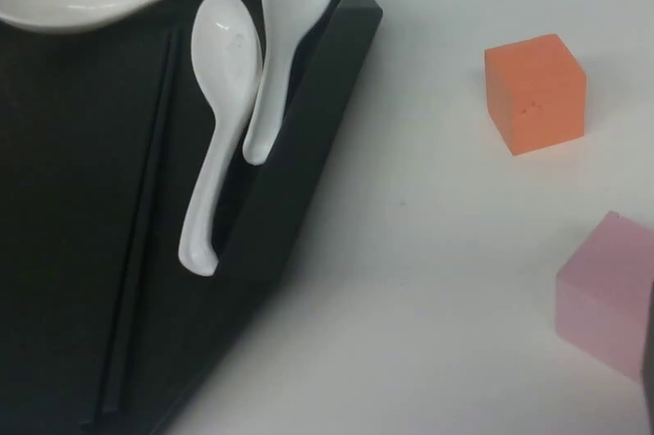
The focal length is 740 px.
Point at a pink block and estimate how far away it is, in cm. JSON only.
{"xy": [614, 268], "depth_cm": 23.3}
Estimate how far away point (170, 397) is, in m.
0.24
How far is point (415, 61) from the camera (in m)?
0.38
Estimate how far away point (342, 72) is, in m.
0.33
